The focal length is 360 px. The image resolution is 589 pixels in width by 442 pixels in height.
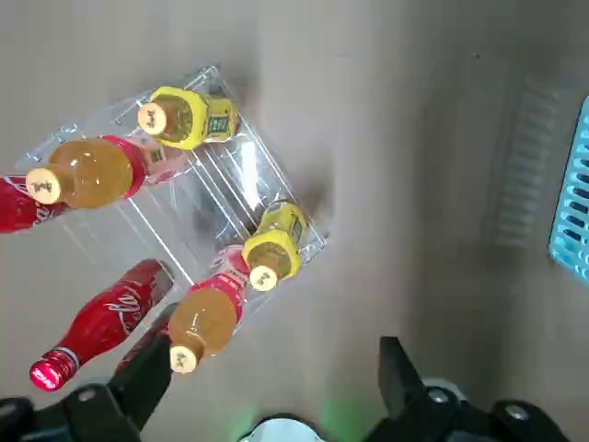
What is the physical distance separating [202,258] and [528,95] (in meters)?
0.55

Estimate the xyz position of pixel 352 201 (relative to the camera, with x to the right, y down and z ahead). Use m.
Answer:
(0.089, -0.039, 0.559)

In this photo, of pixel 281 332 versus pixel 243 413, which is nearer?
pixel 281 332

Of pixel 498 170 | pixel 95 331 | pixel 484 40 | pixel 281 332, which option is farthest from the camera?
pixel 281 332

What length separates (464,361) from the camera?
0.62 m

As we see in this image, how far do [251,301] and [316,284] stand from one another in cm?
11.8

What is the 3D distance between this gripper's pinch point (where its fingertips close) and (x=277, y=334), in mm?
506

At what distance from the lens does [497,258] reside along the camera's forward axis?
56.6 centimetres

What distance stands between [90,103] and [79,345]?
40.3 centimetres

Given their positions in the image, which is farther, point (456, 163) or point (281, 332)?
point (281, 332)

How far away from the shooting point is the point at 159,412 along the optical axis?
71.8 centimetres

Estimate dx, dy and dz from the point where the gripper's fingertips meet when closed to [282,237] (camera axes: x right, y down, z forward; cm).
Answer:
(-0.7, -3.8, 24.9)

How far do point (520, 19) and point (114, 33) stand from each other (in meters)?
0.56

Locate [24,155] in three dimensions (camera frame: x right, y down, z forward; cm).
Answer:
(-44.7, -11.7, 58.2)

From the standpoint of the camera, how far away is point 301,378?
663 mm

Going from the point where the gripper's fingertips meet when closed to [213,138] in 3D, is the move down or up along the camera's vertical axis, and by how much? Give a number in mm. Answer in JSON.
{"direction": "up", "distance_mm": 158}

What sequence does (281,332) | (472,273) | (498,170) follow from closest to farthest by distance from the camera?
(498,170), (472,273), (281,332)

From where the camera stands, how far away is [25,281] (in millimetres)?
654

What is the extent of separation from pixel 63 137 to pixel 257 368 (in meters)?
0.52

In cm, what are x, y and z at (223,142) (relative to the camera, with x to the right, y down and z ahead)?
(-11.2, -12.9, 54.8)

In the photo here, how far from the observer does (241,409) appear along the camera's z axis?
697 millimetres

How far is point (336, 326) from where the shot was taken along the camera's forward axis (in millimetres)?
626

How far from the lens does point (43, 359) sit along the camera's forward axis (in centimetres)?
28.4

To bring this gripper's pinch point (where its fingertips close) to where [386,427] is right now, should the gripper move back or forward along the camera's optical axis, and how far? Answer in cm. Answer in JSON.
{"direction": "back", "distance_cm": 7.9}

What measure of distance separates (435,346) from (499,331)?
0.11 metres

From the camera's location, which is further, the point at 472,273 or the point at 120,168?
the point at 472,273

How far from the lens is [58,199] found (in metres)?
0.28
